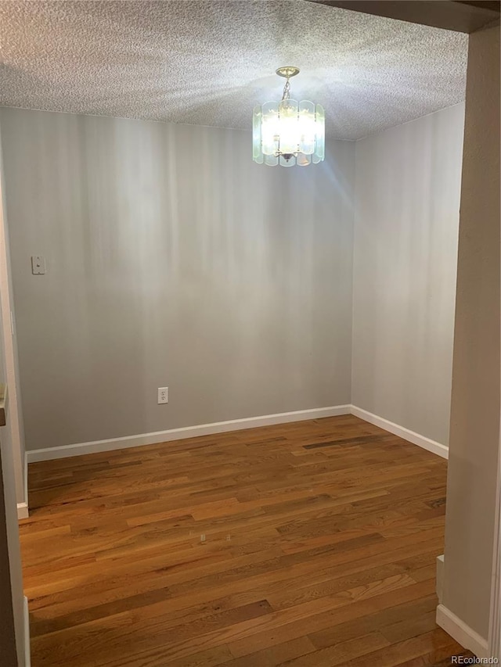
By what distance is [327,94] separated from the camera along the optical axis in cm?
280

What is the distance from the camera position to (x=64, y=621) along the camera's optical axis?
1858mm

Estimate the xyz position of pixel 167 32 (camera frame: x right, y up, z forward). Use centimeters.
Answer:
(-32, 118, 199)

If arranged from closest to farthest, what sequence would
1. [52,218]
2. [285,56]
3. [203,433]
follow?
[285,56] < [52,218] < [203,433]

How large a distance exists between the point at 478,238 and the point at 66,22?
166cm

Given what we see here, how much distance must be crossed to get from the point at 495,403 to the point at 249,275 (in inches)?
95.7

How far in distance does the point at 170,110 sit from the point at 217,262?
104 cm

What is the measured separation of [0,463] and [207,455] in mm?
2329

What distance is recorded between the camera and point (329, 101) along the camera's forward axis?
9.62 feet

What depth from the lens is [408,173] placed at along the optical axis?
349cm

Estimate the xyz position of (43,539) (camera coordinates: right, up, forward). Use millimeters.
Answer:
(-982, -977, 2414)

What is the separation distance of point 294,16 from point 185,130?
1700 millimetres

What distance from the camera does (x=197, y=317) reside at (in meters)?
3.64

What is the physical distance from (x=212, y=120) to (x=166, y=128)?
1.04 ft

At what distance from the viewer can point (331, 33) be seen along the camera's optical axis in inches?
79.4

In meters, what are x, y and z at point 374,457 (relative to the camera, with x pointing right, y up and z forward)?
(0.81, -0.81, 3.33)

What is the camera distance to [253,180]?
12.1ft

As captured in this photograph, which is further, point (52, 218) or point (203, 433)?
point (203, 433)

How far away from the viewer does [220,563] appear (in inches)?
86.4

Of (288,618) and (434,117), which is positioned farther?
(434,117)

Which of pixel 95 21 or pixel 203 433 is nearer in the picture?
pixel 95 21

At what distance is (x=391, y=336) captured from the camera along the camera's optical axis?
12.3ft

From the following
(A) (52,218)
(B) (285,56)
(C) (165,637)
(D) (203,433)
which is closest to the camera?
(C) (165,637)
